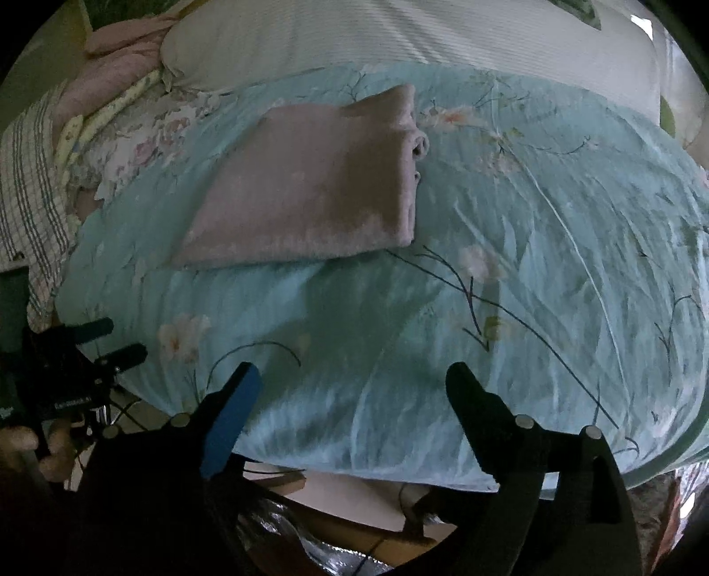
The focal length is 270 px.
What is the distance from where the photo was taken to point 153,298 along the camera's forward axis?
0.231 metres

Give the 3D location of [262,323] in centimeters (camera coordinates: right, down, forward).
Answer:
(-6.5, 2.2, 19.1)

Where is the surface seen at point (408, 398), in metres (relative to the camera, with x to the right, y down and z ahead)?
(0.028, 0.052, 0.126)

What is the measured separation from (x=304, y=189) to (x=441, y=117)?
24.8 cm

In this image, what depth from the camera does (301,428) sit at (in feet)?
0.485

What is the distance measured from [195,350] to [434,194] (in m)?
0.234

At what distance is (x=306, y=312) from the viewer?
0.186 metres

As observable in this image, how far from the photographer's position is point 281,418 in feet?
0.501

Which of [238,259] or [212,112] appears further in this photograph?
[212,112]

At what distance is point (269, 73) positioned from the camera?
540 mm

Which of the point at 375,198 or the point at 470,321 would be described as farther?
the point at 375,198

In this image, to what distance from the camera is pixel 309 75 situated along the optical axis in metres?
0.522

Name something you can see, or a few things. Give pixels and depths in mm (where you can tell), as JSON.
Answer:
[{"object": "teal floral quilt", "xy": [509, 265], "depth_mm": 147}, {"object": "white striped pillow", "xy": [399, 40]}, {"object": "checked cloth", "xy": [31, 177]}, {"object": "folded pink-beige garment", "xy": [319, 186], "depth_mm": 214}]

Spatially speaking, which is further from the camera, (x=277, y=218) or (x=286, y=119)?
(x=286, y=119)

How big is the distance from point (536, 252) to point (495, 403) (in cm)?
11.7

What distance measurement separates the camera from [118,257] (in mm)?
321

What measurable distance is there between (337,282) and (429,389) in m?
0.097

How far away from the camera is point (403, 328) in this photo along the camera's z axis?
14.5cm
